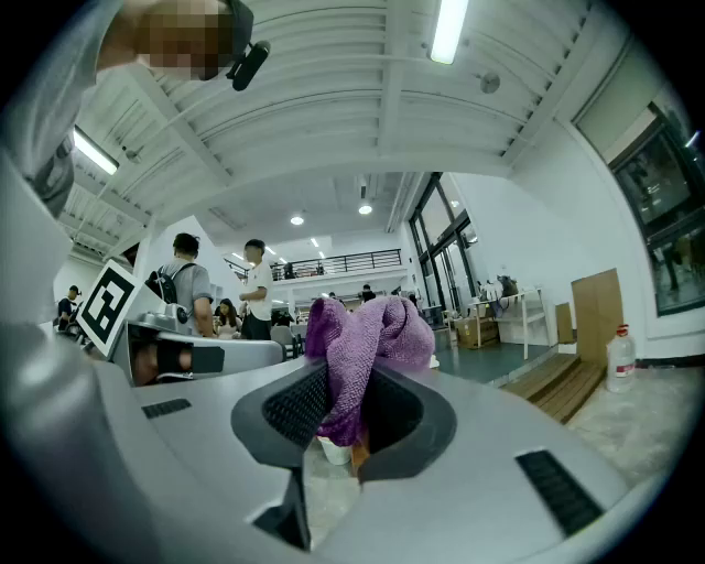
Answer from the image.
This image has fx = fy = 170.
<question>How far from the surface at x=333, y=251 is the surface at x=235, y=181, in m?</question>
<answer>I'd say 5.635 m.</answer>
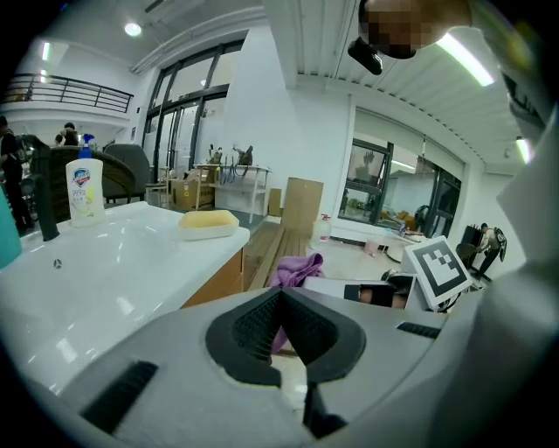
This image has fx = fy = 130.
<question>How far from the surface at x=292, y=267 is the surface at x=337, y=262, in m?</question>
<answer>I'd say 1.754 m.</answer>
